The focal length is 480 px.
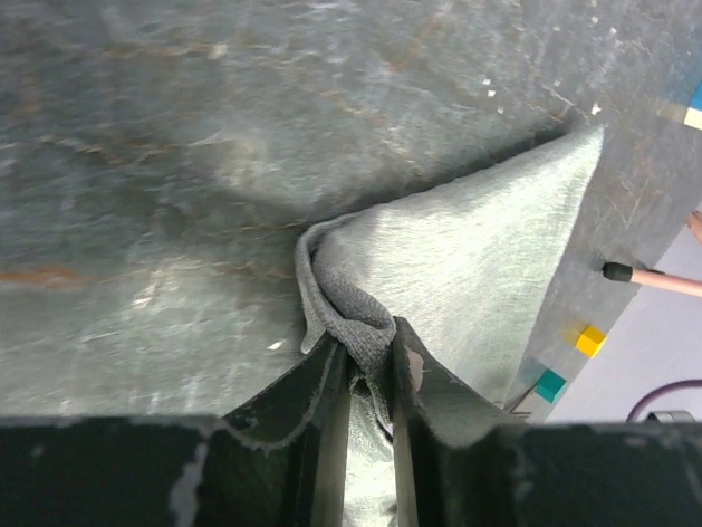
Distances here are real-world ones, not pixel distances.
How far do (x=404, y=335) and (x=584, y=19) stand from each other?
18.4cm

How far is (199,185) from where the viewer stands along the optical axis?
12.7cm

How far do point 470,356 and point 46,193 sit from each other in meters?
0.25

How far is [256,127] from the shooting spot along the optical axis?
0.423 ft

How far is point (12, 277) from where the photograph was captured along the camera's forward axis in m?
0.11

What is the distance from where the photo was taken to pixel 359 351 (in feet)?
0.41

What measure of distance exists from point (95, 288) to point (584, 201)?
1.062 feet

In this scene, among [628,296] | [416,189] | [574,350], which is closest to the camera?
[416,189]

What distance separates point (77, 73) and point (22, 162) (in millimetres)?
21

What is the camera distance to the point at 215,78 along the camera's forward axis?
11.5 centimetres

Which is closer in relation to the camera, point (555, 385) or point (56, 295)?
point (56, 295)

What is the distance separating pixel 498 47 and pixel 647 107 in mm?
222

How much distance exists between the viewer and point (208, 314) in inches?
5.96

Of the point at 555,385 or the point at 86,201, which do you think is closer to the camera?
the point at 86,201

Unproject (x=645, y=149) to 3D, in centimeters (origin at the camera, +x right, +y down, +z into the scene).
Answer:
(24.1, -9.3, 38.0)

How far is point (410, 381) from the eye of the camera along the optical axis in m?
0.09

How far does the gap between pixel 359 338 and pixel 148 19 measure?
0.09 meters

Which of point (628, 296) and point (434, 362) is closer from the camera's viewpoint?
point (434, 362)

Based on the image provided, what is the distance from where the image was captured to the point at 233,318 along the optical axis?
160 mm

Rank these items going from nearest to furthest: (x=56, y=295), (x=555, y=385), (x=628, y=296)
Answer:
(x=56, y=295) < (x=555, y=385) < (x=628, y=296)

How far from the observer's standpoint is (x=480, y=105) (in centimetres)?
19.3

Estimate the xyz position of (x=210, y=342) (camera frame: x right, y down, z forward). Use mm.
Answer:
(-45, 26, 159)

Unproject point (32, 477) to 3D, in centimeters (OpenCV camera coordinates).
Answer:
(-2.1, 1.4, 3.2)
